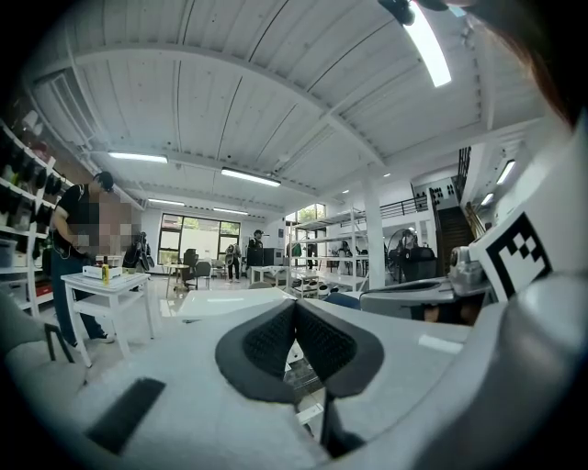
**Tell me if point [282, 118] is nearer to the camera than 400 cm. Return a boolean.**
True

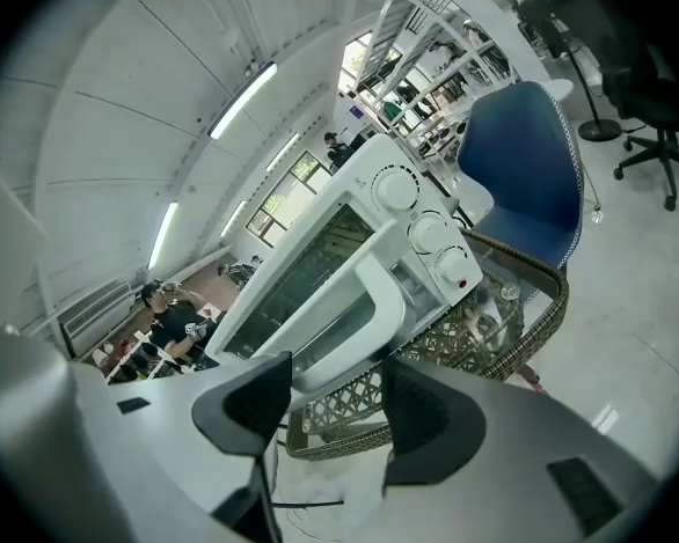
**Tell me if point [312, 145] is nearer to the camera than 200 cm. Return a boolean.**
False

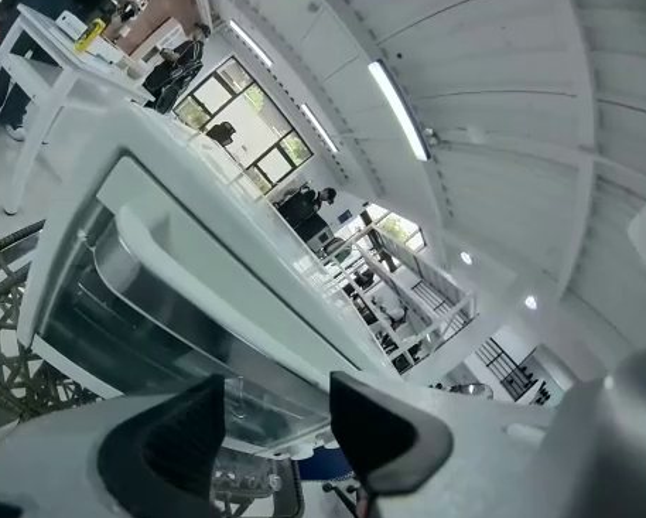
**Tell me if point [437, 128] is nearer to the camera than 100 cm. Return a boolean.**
False

